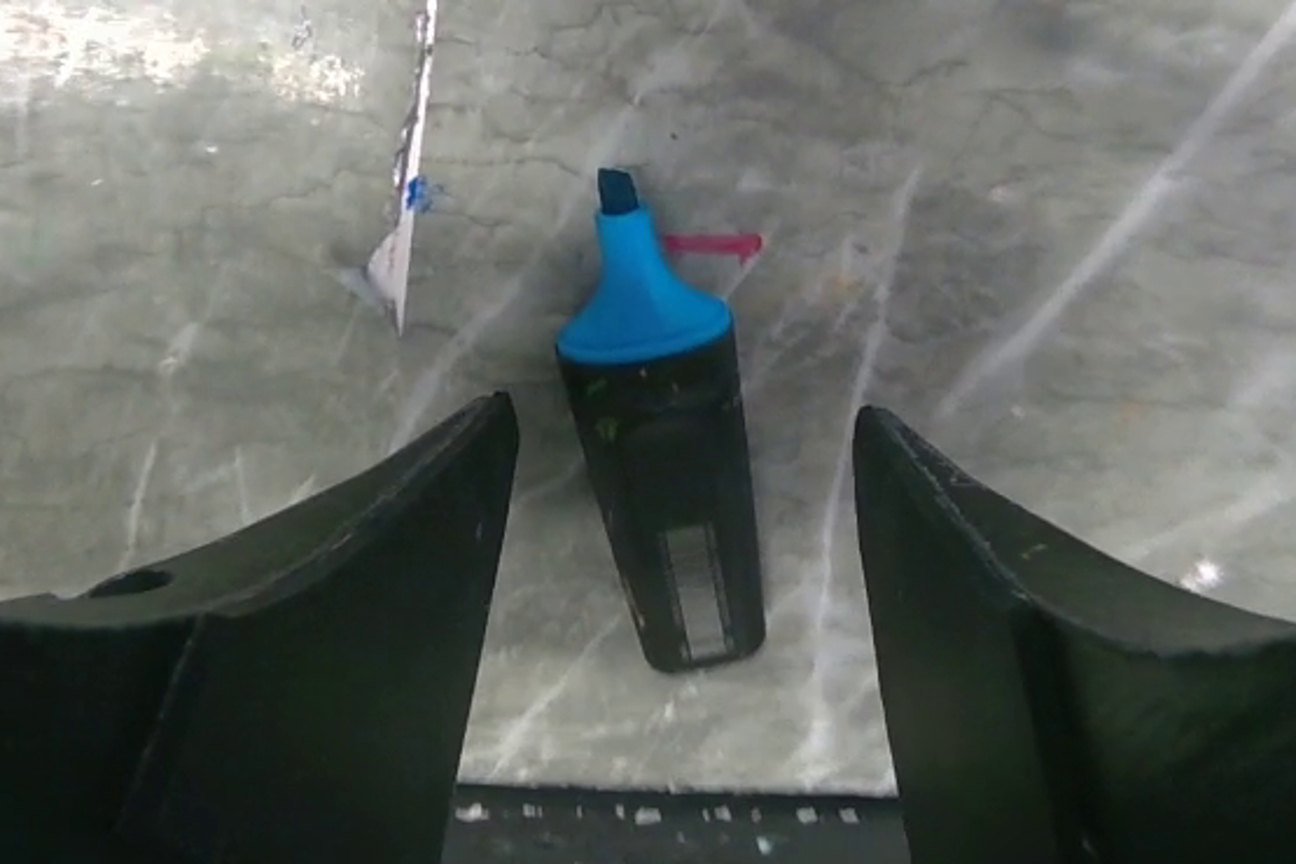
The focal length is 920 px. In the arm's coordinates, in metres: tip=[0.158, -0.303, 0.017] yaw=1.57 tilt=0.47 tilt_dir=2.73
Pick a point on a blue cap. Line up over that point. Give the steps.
Blue cap: at (643, 314)
Spot straight below the gripper: (684, 422)
Error right in the picture ≈ -0.007 m
Error up in the picture ≈ 0.022 m
Picture right, in the arm's axes = (cos(yaw), sin(yaw)) = (cos(1.57), sin(1.57)) = (0.001, 1.000)
Picture up, in the arm's axes = (-sin(yaw), cos(yaw)) = (-1.000, 0.001)
Move = error right × picture right + error up × picture up = -0.007 × (0.001, 1.000) + 0.022 × (-1.000, 0.001) = (-0.022, -0.007) m
Target = tip + move = (0.158, -0.303) + (-0.022, -0.007) = (0.136, -0.310) m
Length of the move = √((-0.022)² + (-0.007)²) = 0.023 m
Lined up to begin with (within 0.02 m)? 0.023 ≥ 0.02, so no
